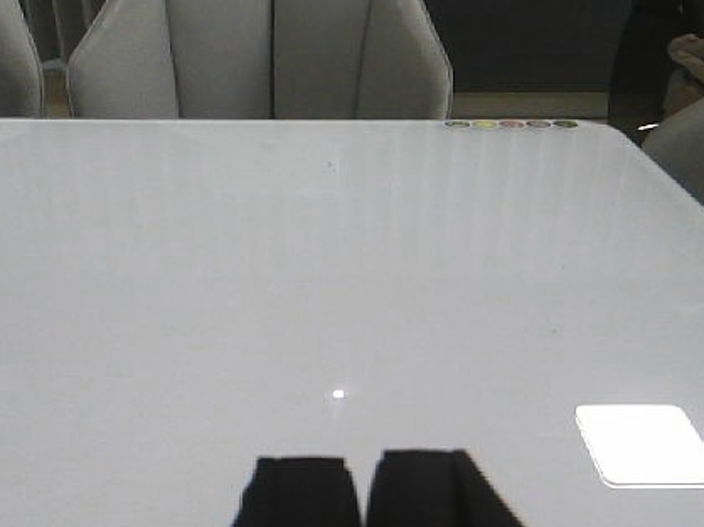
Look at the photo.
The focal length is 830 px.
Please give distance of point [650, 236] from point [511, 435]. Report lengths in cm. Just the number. 29
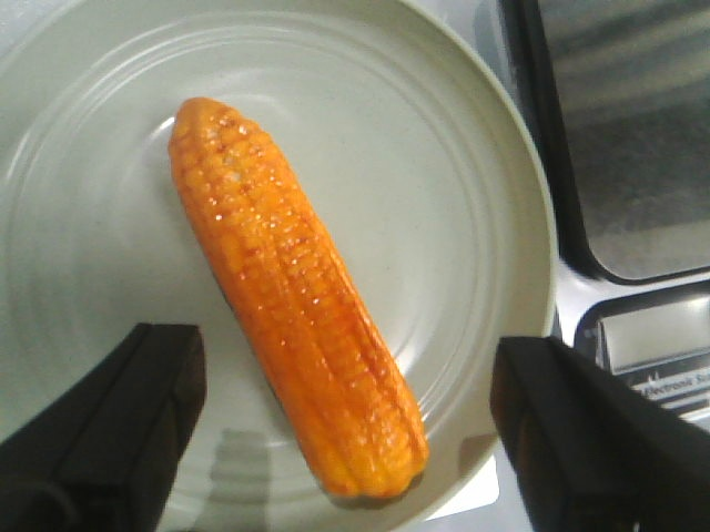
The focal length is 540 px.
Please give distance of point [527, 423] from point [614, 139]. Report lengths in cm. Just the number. 15
